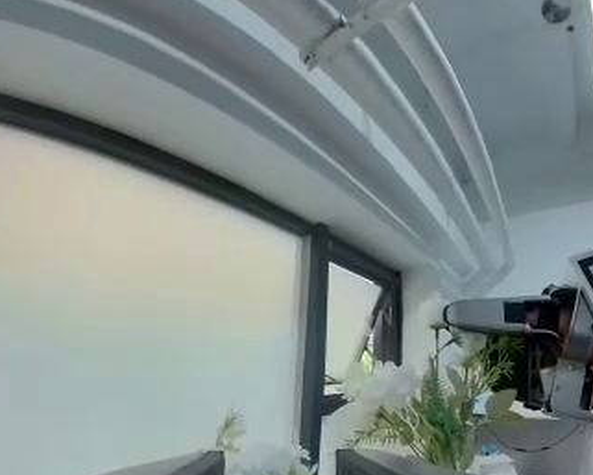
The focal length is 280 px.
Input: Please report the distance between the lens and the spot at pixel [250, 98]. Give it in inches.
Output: Its depth is about 35.3 in.
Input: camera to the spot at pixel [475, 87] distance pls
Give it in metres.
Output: That's 2.014 m.
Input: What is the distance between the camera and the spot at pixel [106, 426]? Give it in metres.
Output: 0.570 m, roughly.
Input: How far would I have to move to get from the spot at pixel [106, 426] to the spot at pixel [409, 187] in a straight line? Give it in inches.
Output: It's about 63.3 in.
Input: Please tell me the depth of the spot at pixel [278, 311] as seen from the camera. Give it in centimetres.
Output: Depth: 116.7 cm.
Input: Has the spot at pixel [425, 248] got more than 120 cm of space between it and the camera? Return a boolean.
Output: True
